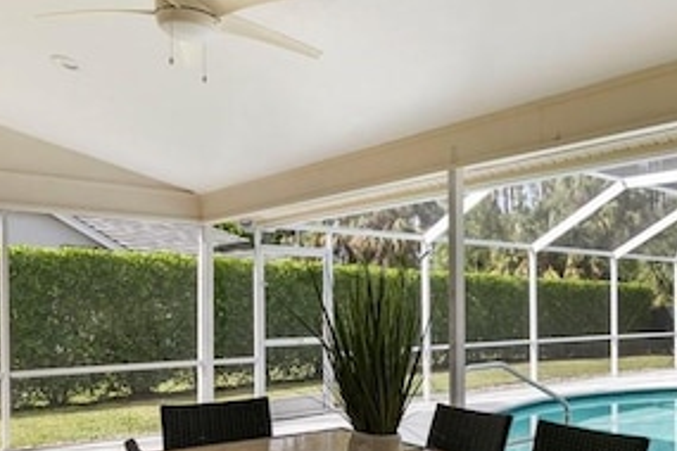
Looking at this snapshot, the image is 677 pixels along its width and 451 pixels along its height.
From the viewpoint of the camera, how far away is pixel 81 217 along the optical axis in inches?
308

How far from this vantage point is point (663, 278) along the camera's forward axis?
11185mm

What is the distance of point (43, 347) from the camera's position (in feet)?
25.6

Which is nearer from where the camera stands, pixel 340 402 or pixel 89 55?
pixel 340 402

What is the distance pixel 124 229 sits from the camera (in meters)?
8.58

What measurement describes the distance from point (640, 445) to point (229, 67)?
363cm

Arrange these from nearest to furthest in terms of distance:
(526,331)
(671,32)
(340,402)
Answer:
(340,402) < (671,32) < (526,331)

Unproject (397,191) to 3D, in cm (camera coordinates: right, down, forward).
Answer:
(53, -28, 584)

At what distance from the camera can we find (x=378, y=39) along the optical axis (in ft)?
12.8

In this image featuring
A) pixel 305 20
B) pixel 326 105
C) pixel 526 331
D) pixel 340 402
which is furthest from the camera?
pixel 526 331

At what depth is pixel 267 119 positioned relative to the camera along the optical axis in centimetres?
560

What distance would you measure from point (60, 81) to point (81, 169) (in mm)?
1891

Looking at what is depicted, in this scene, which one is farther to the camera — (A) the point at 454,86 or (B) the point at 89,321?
(B) the point at 89,321

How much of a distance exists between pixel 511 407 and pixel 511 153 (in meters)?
5.21

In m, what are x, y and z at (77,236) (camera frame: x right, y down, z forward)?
(-2.68, 0.18, 8.23)

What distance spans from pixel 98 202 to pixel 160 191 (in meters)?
0.68

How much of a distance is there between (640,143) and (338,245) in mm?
5612

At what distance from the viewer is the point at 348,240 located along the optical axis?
29.9 feet

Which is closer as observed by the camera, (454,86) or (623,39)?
(623,39)

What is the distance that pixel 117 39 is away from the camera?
4.75 meters

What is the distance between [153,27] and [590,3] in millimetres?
2588

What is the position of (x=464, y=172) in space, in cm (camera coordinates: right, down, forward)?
(92, -37, 486)

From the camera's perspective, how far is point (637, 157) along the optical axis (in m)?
3.90
